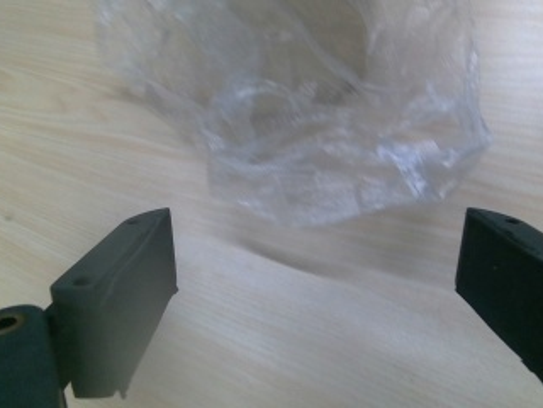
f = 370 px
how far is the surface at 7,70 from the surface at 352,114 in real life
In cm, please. Roughly 31 cm.
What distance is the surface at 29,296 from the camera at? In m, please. Roughly 0.20 m.
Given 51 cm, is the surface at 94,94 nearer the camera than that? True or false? True.
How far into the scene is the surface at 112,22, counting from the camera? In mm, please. Roughly 241 mm.
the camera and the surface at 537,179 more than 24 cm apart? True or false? False.
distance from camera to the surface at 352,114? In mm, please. Roughly 217 mm.
